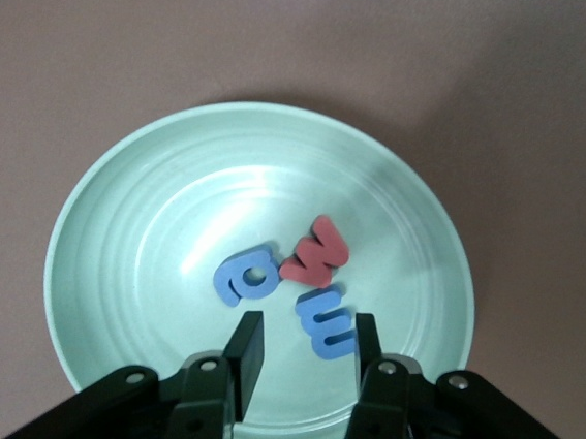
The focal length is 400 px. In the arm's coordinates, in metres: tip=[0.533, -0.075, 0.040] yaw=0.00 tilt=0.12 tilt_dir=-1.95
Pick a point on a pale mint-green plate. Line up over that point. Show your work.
Pale mint-green plate: at (214, 181)
Where the gripper would land: (316, 305)
Offset right in the picture: about -0.048 m
Offset up in the picture: about 0.063 m
Picture right, in the arm's axes = (cos(yaw), sin(yaw)) = (cos(0.00), sin(0.00)) = (1.000, 0.000)
Picture up, in the arm's axes = (-sin(yaw), cos(yaw)) = (0.000, 1.000)
Move = offset right * picture right + offset up * picture up = -0.048 * (1.000, 0.000) + 0.063 * (0.000, 1.000) = (-0.048, 0.063) m
Target = tip + move = (0.533, -0.075) + (-0.048, 0.063) = (0.485, -0.012) m
Length of the move = sqrt((-0.048)^2 + 0.063^2) = 0.079 m
Lined up before moving (within 0.02 m)? 0.079 >= 0.02, so no
